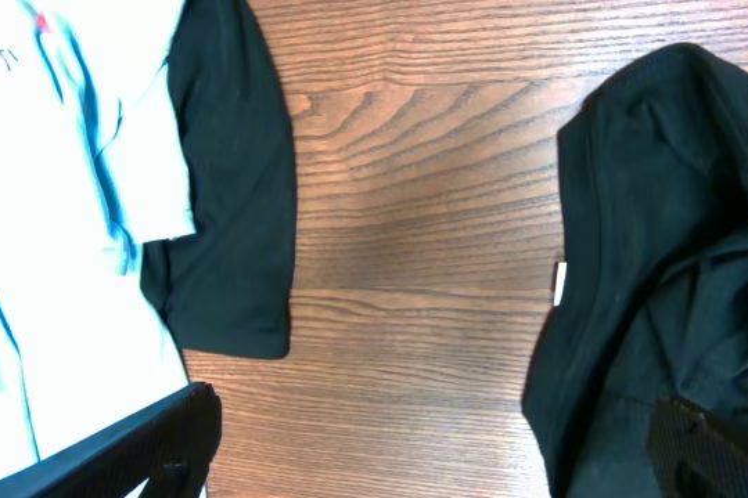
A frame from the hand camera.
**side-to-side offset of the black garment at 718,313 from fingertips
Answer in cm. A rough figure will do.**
15 cm to the right.

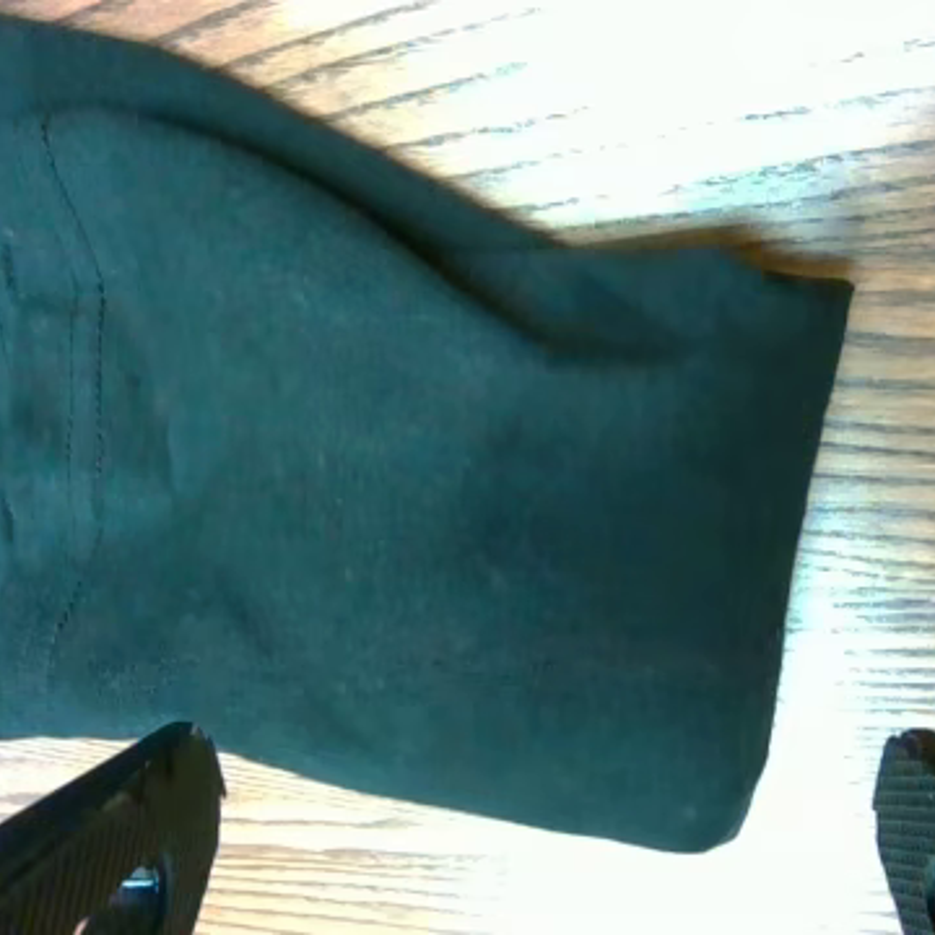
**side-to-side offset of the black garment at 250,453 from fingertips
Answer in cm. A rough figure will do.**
7 cm to the left.

